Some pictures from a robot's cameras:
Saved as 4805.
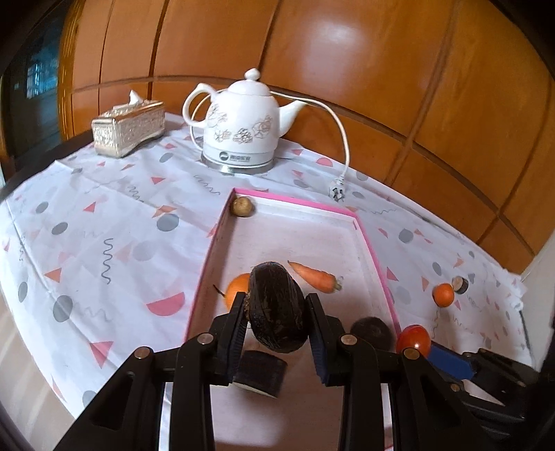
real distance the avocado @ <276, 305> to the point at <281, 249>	17 cm
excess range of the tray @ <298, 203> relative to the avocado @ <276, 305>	20 cm
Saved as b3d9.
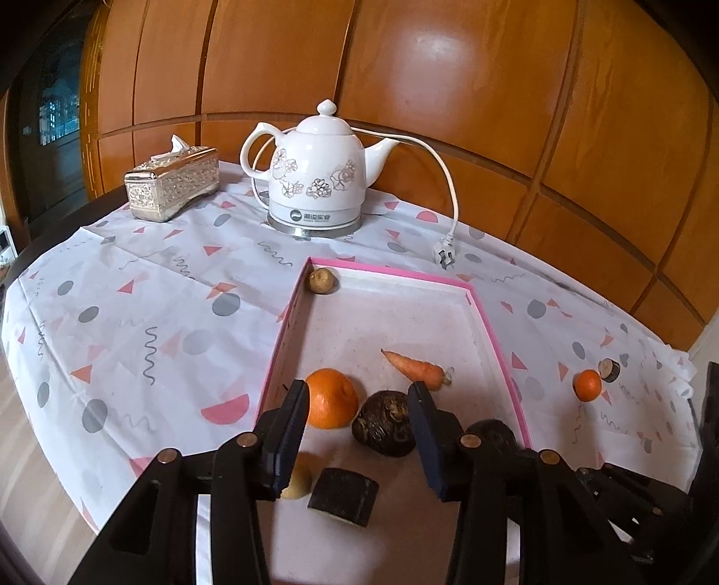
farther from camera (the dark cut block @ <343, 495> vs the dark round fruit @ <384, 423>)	the dark round fruit
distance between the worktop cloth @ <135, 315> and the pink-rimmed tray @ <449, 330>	34 cm
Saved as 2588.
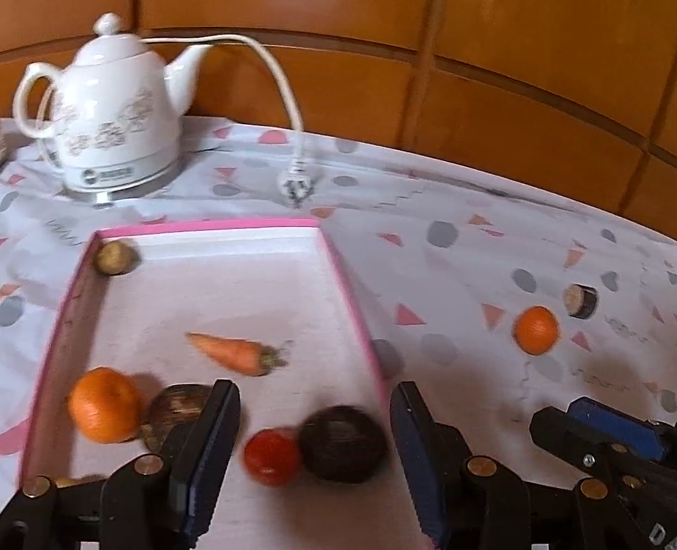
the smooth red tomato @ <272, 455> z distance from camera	17 cm
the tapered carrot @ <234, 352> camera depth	22 cm
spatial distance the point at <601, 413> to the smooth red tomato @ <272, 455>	16 cm
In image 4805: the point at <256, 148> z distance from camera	35 cm
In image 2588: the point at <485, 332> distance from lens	30 cm
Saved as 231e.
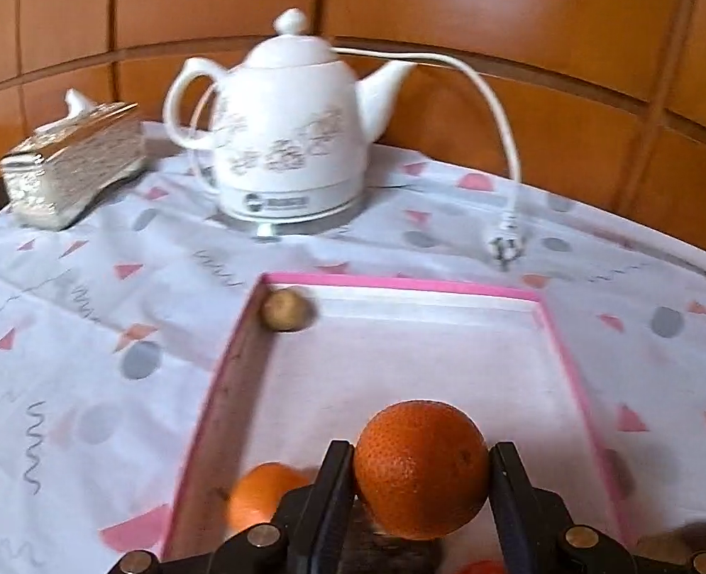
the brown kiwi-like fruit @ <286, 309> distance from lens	27 cm
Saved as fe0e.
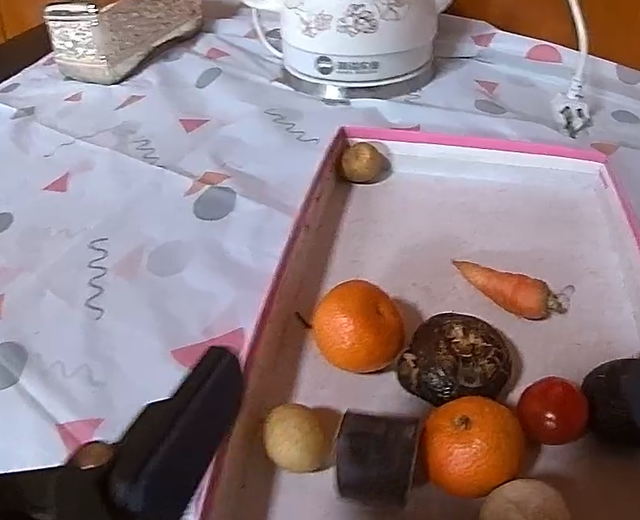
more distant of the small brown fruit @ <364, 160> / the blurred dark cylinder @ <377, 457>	the small brown fruit
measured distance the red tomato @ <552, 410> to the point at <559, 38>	44 cm
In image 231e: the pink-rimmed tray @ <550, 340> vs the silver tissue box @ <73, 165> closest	the pink-rimmed tray
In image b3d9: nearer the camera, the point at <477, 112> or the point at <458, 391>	the point at <458, 391>
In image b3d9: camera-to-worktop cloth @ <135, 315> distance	22 cm
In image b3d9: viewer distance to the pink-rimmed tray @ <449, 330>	28 cm
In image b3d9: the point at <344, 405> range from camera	17 cm
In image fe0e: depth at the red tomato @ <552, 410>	18 cm
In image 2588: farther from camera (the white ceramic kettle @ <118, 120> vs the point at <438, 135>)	the point at <438, 135>
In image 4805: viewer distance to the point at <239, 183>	34 cm
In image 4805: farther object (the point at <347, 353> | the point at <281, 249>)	the point at <281, 249>
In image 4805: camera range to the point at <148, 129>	40 cm
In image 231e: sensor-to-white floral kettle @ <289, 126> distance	34 cm
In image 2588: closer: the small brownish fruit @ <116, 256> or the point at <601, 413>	the point at <601, 413>
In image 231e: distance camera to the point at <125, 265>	35 cm
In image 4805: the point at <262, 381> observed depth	12 cm
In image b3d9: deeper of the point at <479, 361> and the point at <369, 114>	the point at <369, 114>
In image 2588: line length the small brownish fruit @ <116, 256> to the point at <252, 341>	13 cm
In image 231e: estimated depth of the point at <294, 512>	9 cm
